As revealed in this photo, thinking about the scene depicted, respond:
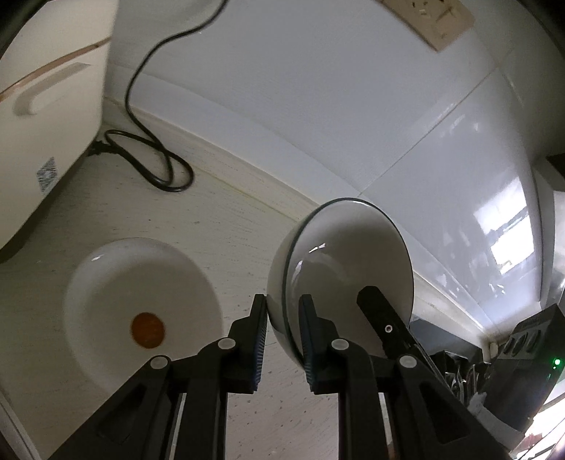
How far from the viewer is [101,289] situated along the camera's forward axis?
0.142 meters

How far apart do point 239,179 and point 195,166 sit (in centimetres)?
6.7

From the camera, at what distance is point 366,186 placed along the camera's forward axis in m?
0.280

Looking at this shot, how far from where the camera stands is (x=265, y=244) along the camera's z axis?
0.883 feet

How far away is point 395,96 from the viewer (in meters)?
0.195

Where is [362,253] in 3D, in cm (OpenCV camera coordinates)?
(6.0, 1.7, 16.1)

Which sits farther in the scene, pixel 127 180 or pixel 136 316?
pixel 127 180

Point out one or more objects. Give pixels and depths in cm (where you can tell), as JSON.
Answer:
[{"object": "plate", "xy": [139, 282], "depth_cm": 16.5}, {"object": "cream rounded appliance", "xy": [41, 110]}]

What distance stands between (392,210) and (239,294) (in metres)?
0.248

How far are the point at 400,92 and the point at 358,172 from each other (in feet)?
0.384

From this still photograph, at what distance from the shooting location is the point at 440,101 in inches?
7.12

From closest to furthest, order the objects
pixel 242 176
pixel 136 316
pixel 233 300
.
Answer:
pixel 136 316, pixel 233 300, pixel 242 176

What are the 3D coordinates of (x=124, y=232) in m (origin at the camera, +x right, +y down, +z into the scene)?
(-0.158, 0.001, 0.185)

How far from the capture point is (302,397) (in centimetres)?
17.0

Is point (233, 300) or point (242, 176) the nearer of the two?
point (233, 300)

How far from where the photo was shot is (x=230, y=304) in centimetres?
20.4

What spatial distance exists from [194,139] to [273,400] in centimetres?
31.1

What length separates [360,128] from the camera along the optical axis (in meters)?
0.231
